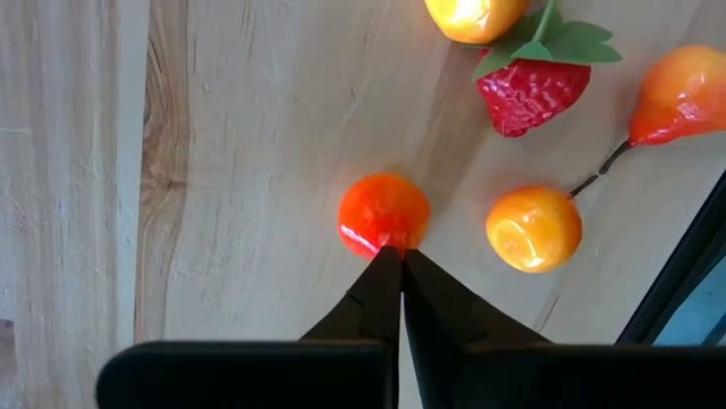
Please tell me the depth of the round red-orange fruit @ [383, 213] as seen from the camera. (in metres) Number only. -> 0.118
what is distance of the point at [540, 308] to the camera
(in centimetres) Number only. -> 17.2
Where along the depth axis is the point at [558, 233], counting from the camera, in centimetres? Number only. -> 12.5
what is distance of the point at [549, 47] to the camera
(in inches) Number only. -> 3.9
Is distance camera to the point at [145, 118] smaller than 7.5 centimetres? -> no
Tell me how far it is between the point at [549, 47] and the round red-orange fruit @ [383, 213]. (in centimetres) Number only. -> 6.6
